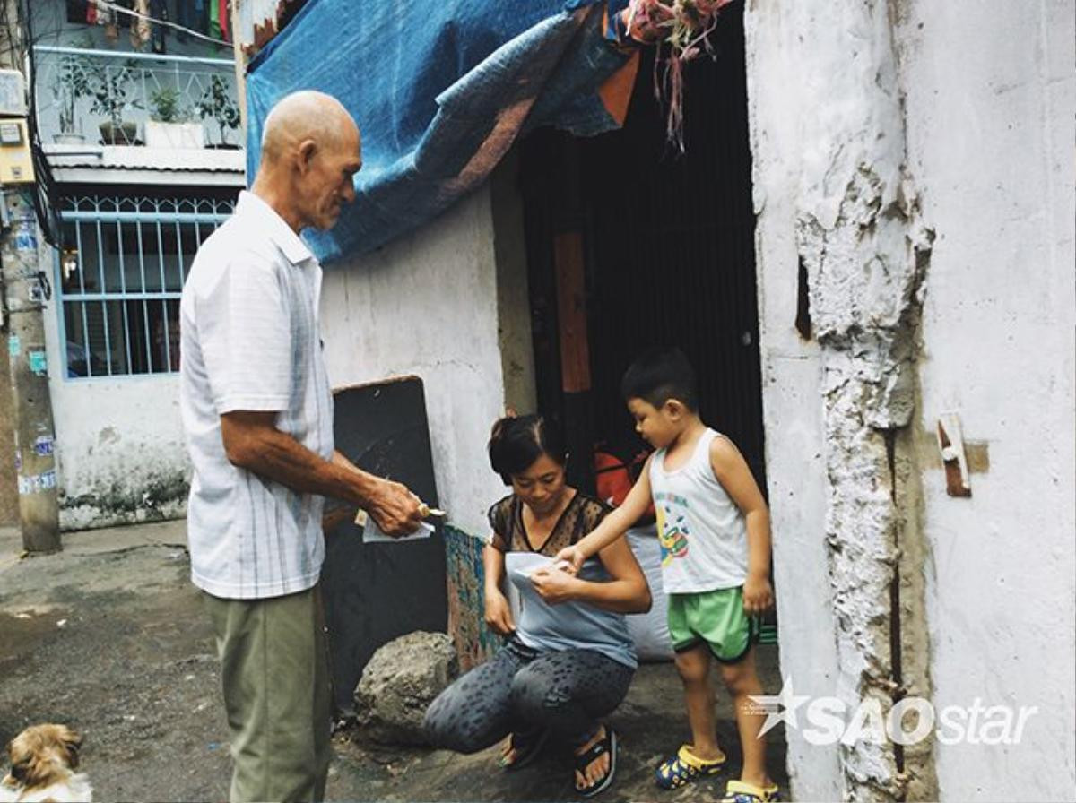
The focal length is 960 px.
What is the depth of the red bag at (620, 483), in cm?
448.4
